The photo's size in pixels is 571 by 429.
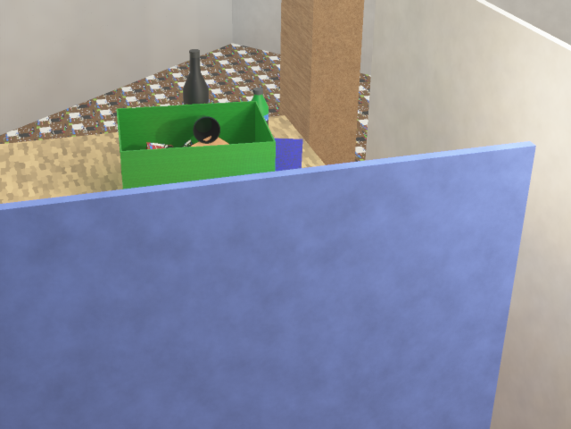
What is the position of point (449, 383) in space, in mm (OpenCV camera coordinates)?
(321, 332, 1746)

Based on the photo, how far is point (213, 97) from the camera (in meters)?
5.52

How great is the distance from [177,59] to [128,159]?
3900 millimetres

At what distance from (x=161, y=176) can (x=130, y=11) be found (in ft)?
11.45

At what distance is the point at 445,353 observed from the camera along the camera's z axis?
1705mm

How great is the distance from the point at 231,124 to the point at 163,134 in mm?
198

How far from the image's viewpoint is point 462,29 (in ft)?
7.68

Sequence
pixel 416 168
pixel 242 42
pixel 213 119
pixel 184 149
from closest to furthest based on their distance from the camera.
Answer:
pixel 416 168 → pixel 184 149 → pixel 213 119 → pixel 242 42

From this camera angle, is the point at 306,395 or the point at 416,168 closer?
the point at 416,168

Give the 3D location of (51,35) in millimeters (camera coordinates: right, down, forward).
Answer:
(-1329, -1015, 5053)

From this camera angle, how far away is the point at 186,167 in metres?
2.31

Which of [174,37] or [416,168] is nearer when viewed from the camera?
[416,168]

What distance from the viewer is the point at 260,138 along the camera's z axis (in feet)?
8.29

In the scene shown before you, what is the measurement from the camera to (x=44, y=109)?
203.37 inches

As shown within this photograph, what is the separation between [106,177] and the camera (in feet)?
8.23

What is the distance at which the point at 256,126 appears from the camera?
2.59 metres

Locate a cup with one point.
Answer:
(206, 129)

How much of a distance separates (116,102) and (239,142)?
2971mm
